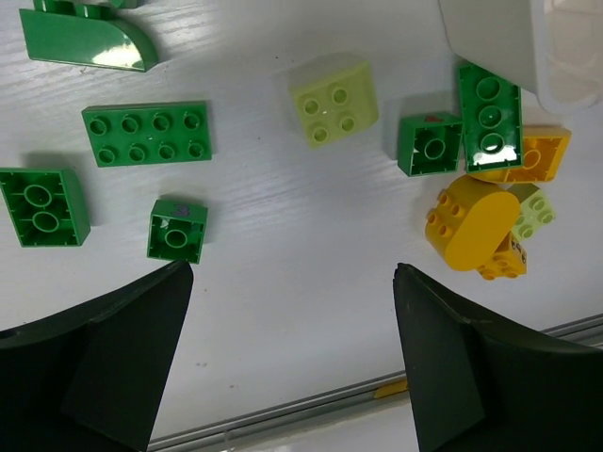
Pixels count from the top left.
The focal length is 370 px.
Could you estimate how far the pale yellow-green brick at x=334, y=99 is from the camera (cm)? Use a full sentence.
The pale yellow-green brick at x=334, y=99 is at a depth of 19.4 cm.
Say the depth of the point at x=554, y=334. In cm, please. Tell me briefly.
The depth of the point at x=554, y=334 is 37.0 cm.
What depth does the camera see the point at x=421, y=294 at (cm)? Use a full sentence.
The point at x=421, y=294 has a depth from the camera of 10.9 cm.
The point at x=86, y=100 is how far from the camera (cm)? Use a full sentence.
Along the camera's viewing axis, the point at x=86, y=100 is 19.5 cm out.
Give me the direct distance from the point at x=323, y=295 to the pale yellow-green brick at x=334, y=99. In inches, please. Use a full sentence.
The real-world distance between the point at x=323, y=295 and the pale yellow-green brick at x=334, y=99 is approximately 6.1 in.
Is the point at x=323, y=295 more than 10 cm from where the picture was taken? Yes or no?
yes
